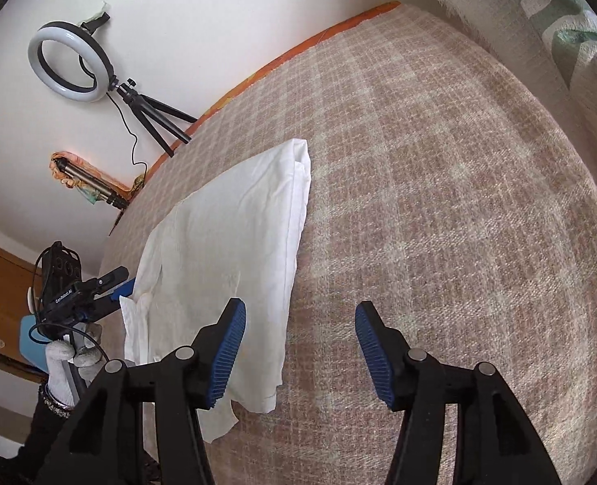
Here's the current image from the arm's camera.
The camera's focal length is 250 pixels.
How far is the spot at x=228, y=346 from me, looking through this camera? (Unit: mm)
86 millimeters
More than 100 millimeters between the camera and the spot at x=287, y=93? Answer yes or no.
yes
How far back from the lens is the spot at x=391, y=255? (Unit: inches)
5.3 inches
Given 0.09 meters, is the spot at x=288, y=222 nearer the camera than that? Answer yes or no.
no
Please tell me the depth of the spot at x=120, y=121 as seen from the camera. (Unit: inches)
18.1 inches
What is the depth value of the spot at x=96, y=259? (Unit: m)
1.249 meters
